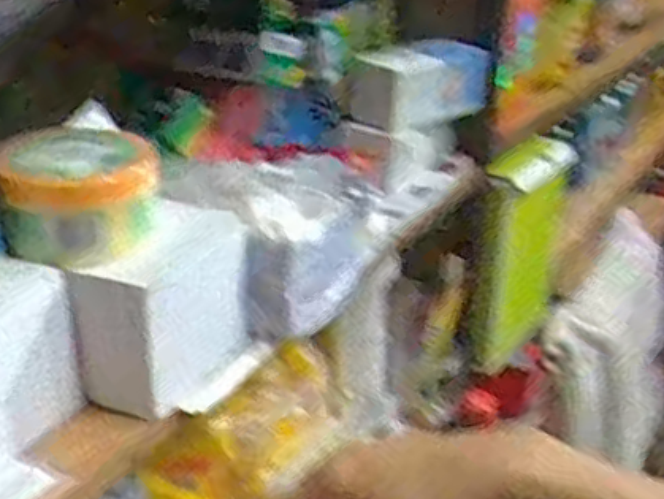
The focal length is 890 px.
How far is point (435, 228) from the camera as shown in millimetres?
1087

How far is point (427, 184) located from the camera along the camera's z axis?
0.967 meters

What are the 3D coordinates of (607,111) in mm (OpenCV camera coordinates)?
(719, -360, 2348)

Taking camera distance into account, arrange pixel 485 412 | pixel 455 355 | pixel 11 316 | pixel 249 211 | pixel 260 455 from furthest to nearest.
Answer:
pixel 485 412, pixel 455 355, pixel 260 455, pixel 249 211, pixel 11 316

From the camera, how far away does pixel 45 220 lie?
50.8 centimetres

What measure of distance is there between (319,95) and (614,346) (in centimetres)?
103.0

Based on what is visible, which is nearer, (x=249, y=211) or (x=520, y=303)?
(x=249, y=211)

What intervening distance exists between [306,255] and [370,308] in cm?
38.2

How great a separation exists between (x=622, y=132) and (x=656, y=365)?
0.994m

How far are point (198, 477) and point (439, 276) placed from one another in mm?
430

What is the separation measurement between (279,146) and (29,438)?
0.445 m

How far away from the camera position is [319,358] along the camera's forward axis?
3.041 ft

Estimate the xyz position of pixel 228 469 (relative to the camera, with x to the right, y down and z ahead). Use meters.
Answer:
(-0.091, 0.195, 0.784)

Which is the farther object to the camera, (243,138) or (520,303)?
(520,303)

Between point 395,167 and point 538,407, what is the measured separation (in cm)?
60.3

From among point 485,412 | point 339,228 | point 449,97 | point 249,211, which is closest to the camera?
point 249,211

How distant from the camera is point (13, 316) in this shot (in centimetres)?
46.8

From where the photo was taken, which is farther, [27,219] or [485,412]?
[485,412]

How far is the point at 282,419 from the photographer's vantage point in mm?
784

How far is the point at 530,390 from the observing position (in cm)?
133.8

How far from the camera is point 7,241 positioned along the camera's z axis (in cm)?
51.3

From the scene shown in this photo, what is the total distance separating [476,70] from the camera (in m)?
0.978

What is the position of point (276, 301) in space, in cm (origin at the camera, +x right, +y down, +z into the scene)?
(-3.8, 3.6, 61.2)
